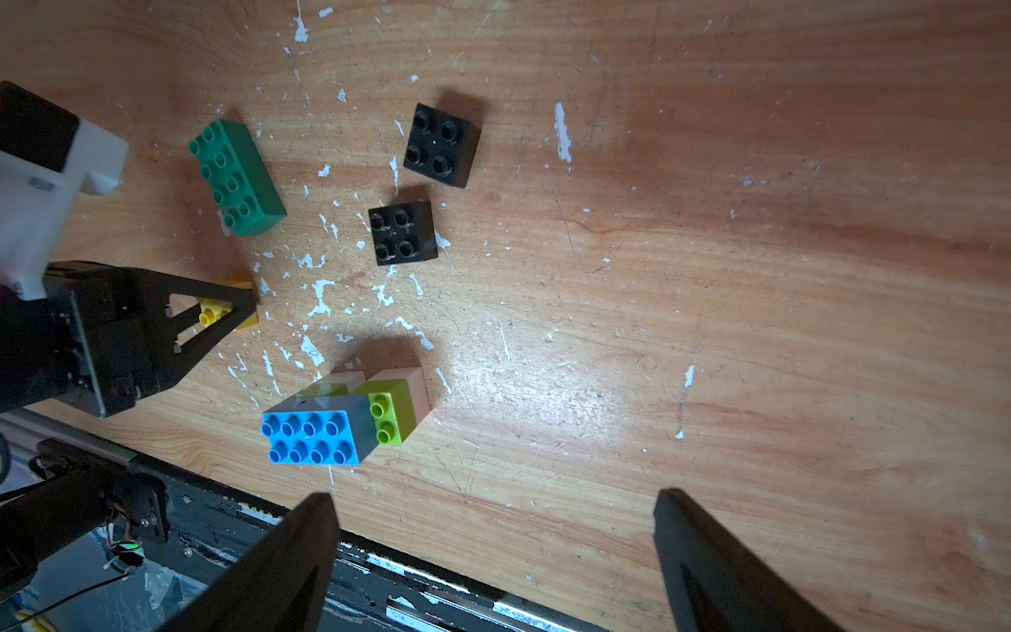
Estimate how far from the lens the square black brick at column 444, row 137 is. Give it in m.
About 0.18 m.
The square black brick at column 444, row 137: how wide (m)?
Approximately 0.04 m.
